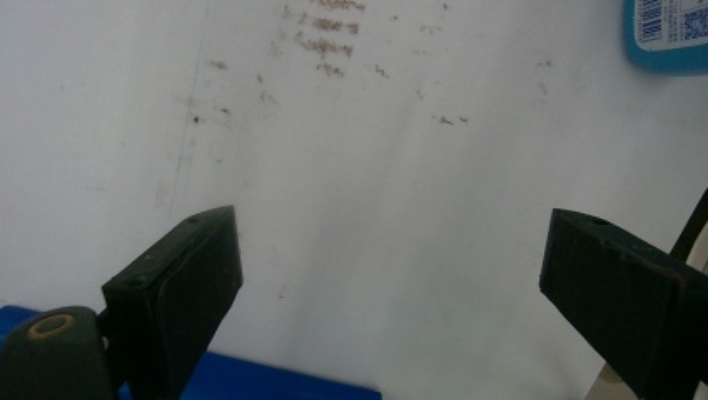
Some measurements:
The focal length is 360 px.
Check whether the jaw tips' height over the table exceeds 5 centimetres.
yep
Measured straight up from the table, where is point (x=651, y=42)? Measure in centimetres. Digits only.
2
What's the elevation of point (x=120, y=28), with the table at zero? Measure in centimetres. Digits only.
0
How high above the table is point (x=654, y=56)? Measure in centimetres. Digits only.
2
